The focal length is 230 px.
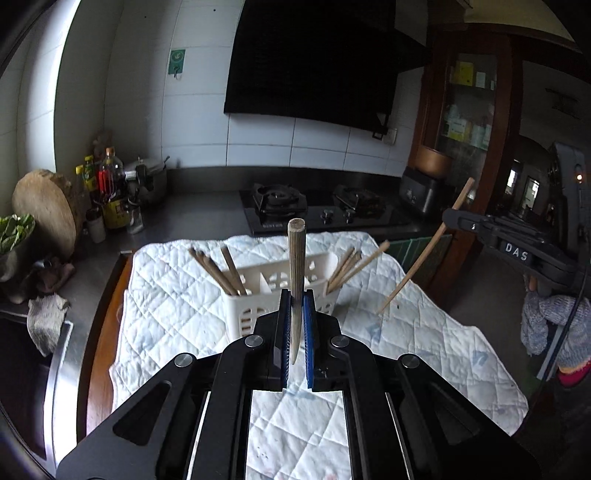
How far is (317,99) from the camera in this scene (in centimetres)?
93.8

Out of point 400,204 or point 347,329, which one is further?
point 400,204

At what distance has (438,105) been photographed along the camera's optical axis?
1064 mm

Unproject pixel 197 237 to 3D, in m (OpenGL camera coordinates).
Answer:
(-0.315, 0.002, -0.666)

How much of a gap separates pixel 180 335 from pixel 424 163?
4.088ft

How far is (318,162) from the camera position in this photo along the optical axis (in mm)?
1193

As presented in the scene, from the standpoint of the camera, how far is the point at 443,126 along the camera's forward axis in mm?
1110

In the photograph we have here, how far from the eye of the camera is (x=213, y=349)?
1.097 ft

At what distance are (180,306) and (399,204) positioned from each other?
119.7 cm

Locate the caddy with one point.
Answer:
[281,292]

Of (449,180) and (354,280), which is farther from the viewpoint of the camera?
(449,180)

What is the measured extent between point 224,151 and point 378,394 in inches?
43.97

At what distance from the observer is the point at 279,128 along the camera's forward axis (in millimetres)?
1026

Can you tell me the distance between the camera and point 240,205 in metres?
0.93

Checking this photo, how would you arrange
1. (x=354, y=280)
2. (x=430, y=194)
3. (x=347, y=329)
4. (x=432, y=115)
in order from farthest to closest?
(x=432, y=115), (x=430, y=194), (x=354, y=280), (x=347, y=329)

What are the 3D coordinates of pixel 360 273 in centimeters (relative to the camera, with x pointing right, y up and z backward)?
(16.5, -9.1, -58.1)

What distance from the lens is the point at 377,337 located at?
402mm

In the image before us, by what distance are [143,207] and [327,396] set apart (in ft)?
3.00
